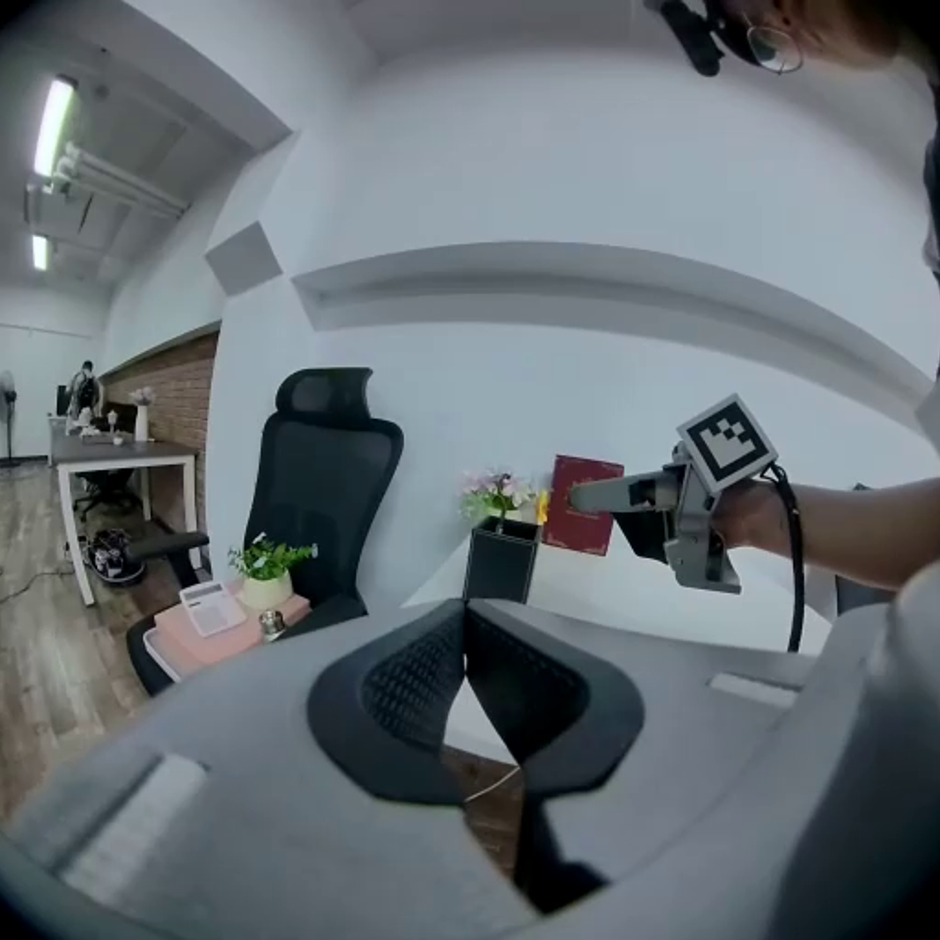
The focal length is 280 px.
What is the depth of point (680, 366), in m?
0.603
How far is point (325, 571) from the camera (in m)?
0.653
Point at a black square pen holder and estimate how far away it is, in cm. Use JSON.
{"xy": [502, 559], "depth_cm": 34.1}
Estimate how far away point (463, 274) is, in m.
0.731
